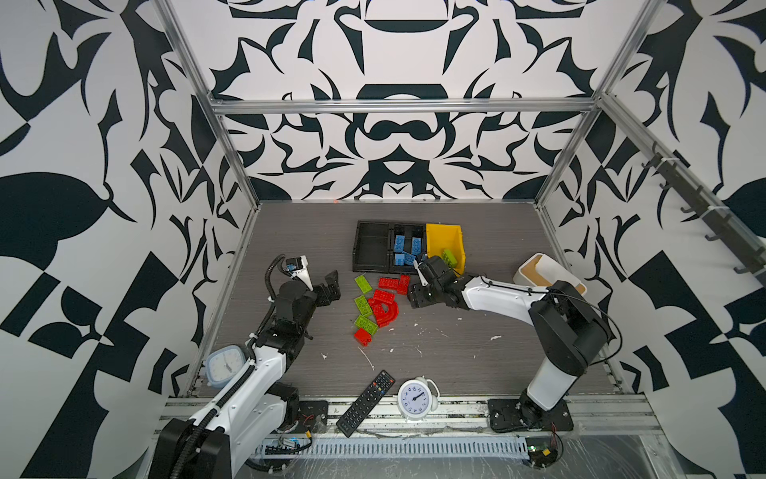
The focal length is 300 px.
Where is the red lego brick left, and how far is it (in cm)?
(387, 283), 98.1 cm
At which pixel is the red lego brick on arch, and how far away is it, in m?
(384, 295), 0.933 m
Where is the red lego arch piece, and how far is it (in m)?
(385, 309), 0.941 m
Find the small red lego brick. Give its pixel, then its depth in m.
(362, 336), 0.878 m
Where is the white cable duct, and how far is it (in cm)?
(514, 444), 72.3 cm
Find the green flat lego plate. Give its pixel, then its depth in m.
(361, 281), 1.002 m
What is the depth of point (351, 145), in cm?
109.3
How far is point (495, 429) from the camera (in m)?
0.735
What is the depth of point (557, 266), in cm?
95.5
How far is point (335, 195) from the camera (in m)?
1.267
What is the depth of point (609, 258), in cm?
91.6
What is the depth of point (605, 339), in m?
0.498
